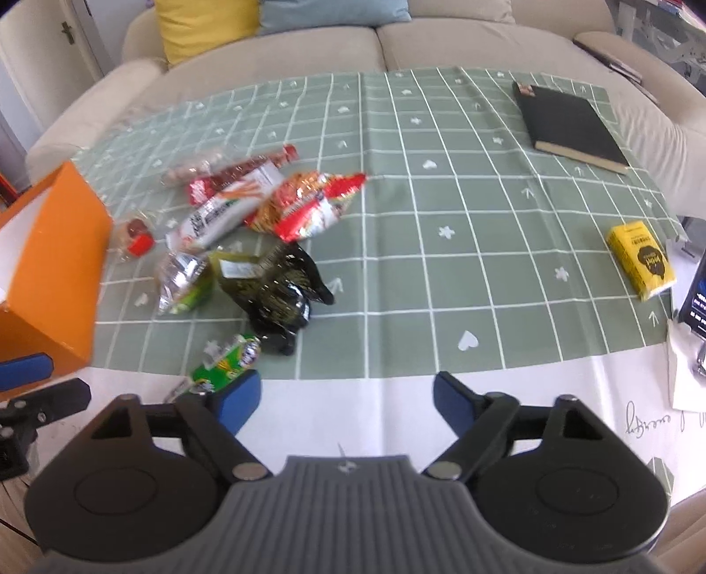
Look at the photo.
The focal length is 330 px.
At which pixel can you see the black book, and how far away, in mm? It may not be in the frame, in which case answer "n/a".

(569, 124), 332 millimetres

Where in the image do you see a beige sofa, and how far from the camera (in mm)? It may not be in the frame, in which case answer "n/a".

(380, 49), 582 millimetres

From the camera, how far is the green stick in mm? Number only. It may not be in the frame, in which case answer "n/a".

208

